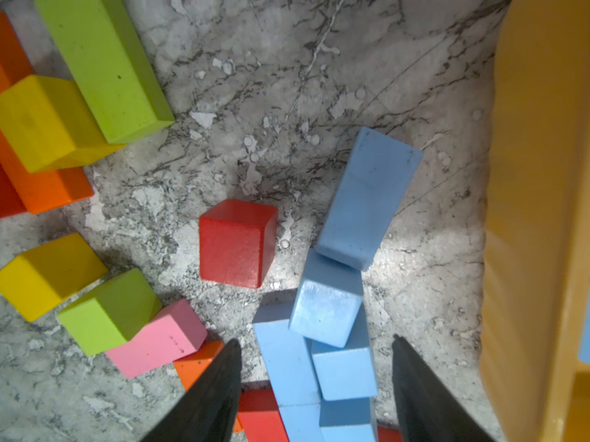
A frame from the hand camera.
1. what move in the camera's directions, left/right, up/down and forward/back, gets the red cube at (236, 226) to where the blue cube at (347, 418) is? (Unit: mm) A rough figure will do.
right 53 millimetres, down 104 millimetres, forward 32 millimetres
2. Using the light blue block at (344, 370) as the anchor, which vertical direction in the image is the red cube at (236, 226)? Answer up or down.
up
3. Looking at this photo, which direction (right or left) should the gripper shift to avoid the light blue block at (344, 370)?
left
